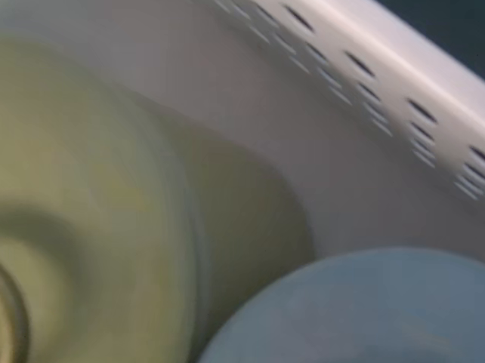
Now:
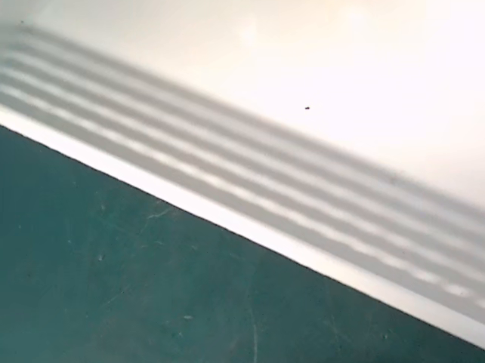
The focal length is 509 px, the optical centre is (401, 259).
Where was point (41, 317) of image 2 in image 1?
out of view
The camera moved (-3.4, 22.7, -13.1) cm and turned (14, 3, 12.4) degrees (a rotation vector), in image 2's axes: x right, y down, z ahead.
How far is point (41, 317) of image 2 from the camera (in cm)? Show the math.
In image 1: out of view, so can't triangulate
Estimated depth ≈ 25.3 cm
